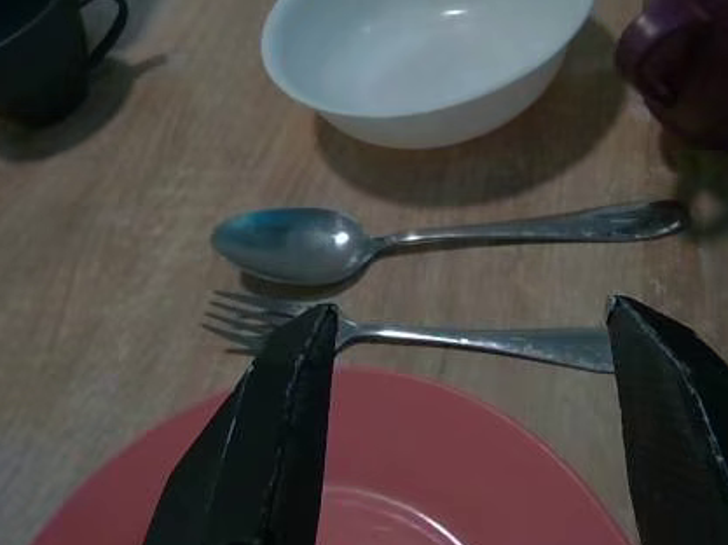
nearest pick (point column 702, row 290, point column 53, row 179) = point column 702, row 290
nearest pick (point column 166, row 425, point column 252, row 175) = point column 166, row 425
depth at point column 126, row 294 (cm) = 33.0
estimated depth of point column 299, row 79 (cm) = 33.2
point column 610, row 117 distance from lens (cm) = 31.3
